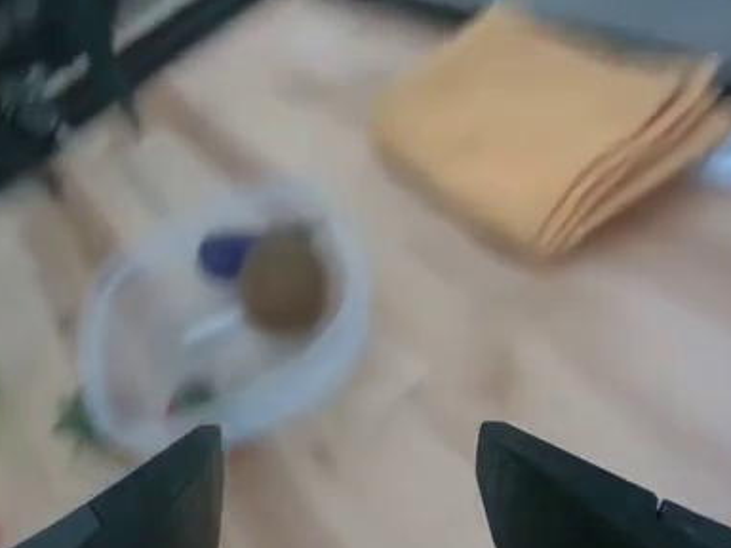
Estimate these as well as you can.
The estimated width of the brown fruit at (284, 282) is 4.9 cm.
Judging by eye, the brown fruit at (284, 282) is 33.6 cm from the camera.
